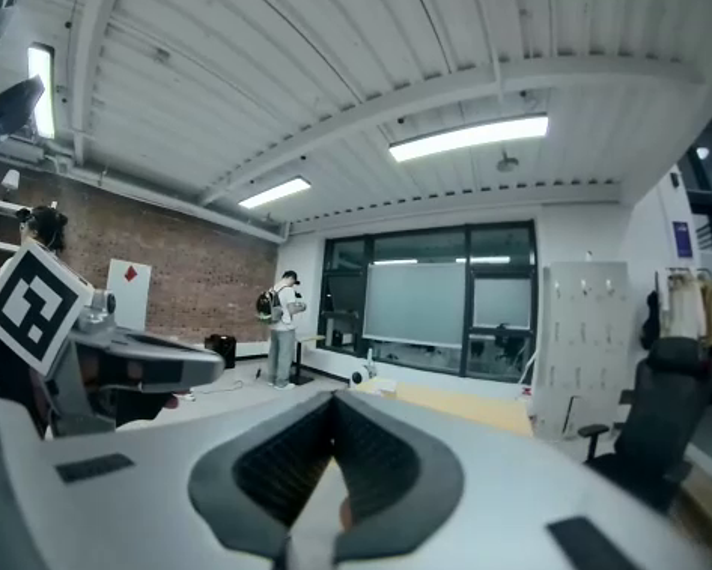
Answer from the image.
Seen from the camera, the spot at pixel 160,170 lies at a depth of 2.21m.
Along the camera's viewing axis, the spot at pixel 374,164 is 2.36m out.
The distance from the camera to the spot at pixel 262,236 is 3.94m.
